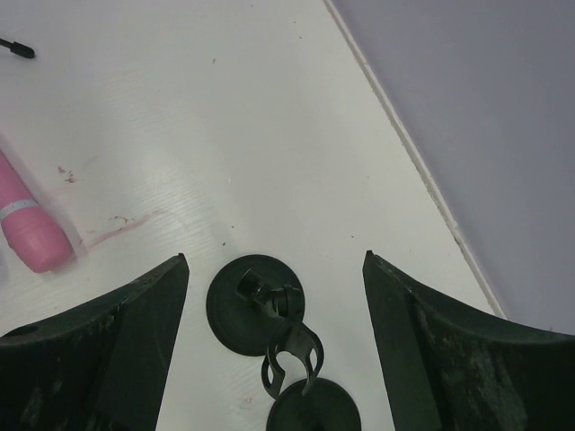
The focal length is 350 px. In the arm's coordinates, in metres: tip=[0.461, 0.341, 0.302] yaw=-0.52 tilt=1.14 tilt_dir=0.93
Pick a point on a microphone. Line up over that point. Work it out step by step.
Microphone: pixel (39, 241)
Spot straight below the gripper: (240, 285)
Offset right in the image ≈ -0.191 m
Offset up in the image ≈ 0.048 m
Image right, in the arm's axes = (cos(yaw), sin(yaw)) = (cos(-0.52), sin(-0.52)) = (0.868, -0.497)
Image up, in the arm's axes = (-sin(yaw), cos(yaw)) = (0.497, 0.868)
Move = offset right × image right + offset up × image up = -0.191 × (0.868, -0.497) + 0.048 × (0.497, 0.868) = (-0.142, 0.137) m
Target = tip + move = (0.461, 0.341) + (-0.142, 0.137) = (0.319, 0.478) m
Distance to move = √((-0.142)² + 0.137²) = 0.197 m
Already lined up (within 0.02 m)? 0.197 ≥ 0.02, so no
